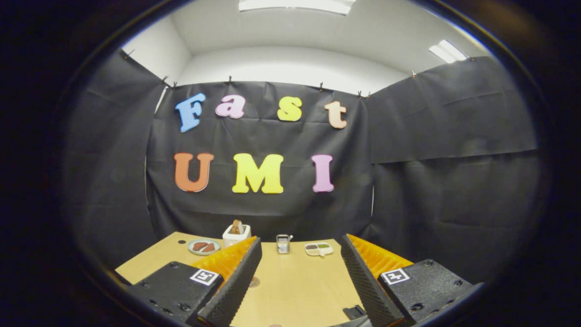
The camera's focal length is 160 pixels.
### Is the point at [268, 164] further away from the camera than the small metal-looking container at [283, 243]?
yes

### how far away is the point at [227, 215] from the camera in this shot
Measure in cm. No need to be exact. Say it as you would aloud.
ninety-six centimetres

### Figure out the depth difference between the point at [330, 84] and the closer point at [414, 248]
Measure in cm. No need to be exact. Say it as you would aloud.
sixty-seven centimetres

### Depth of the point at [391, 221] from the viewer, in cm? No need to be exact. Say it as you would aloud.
ninety-five centimetres

